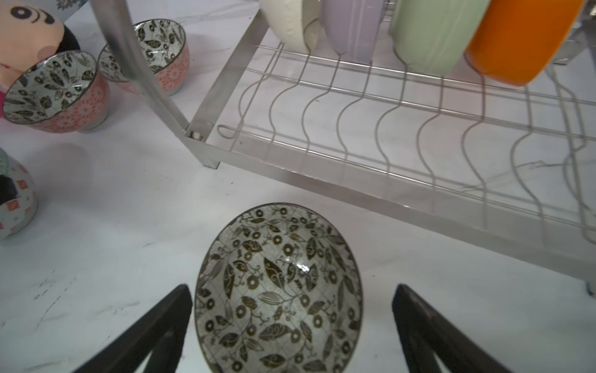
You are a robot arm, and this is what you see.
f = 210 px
In the gripper's frame, the leaf-patterned bowl at (277,300) sits relative to its pointing line, up or down, at ninety-two millimetres down.
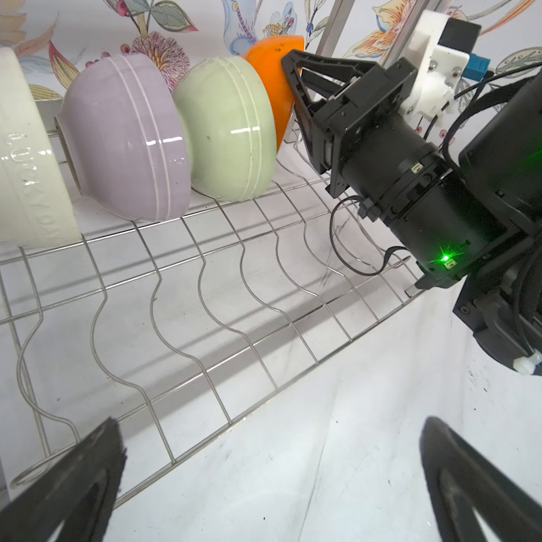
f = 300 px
In the gripper's frame, the orange bowl at (268,70) sits relative to its pointing line, up or down, at one hundred nine millimetres up.
